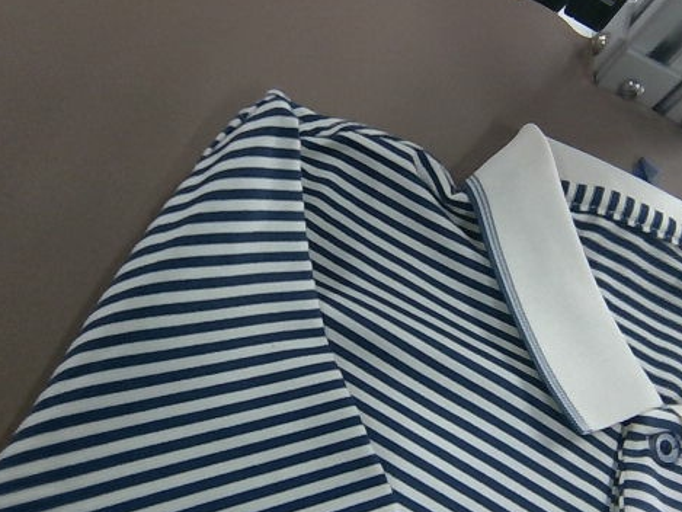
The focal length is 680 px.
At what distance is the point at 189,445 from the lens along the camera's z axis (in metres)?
0.19

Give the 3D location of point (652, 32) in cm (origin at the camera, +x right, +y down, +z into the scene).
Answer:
(12.5, -9.0, 27.6)

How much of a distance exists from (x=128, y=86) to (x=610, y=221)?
0.19m

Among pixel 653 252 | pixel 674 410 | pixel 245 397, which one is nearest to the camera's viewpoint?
pixel 245 397

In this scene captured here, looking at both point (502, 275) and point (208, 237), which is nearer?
point (208, 237)

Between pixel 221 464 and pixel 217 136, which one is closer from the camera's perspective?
pixel 221 464

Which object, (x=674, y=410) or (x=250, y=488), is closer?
(x=250, y=488)

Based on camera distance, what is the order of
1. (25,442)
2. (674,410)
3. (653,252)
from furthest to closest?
(653,252), (674,410), (25,442)

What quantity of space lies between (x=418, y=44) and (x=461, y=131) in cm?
4.5

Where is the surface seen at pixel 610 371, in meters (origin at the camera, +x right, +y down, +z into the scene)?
(0.094, 0.040, 0.235)

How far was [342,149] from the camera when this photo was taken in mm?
245

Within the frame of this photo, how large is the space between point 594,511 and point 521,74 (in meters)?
0.18

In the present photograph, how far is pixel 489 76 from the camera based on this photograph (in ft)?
0.97

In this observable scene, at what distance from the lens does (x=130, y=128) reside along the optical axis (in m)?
0.24

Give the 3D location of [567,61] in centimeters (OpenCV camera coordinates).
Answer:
(10.3, -8.8, 31.2)

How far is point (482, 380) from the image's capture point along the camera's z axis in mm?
225

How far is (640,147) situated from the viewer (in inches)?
11.74

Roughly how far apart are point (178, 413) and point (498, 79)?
19.7 centimetres

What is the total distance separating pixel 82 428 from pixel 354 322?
0.09 metres

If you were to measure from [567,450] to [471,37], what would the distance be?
180 millimetres

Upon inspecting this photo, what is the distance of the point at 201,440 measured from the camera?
190 mm

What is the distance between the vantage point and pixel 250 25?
0.27 m

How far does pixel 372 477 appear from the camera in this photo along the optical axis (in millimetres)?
199
